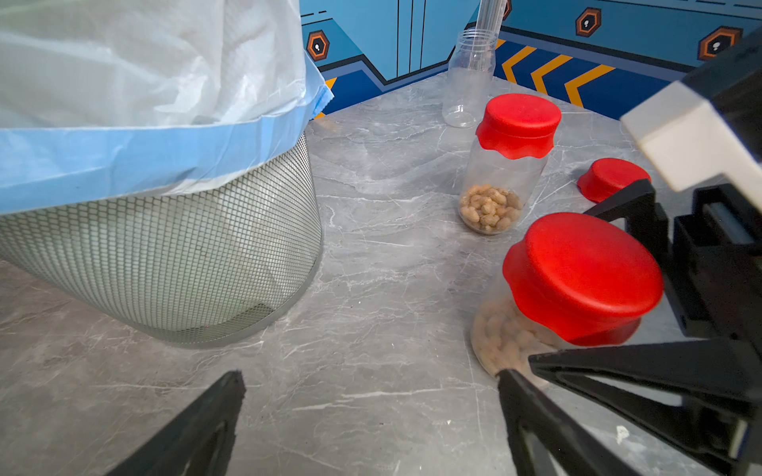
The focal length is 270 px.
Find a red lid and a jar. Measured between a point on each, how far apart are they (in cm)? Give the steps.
Red lid: pixel (583, 276), depth ≈ 14.0 cm
Jar: pixel (512, 147), depth ≈ 24.7 cm
Gap across the image ≈ 9.8 cm
Depth gap = 24.7 − 14.0 = 10.7 cm
Total distance = √(gap across the image² + depth gap²) = √(9.8² + 10.7²) = 14.5 cm
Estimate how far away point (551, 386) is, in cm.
22.3
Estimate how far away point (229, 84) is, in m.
0.122
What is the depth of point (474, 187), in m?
0.302
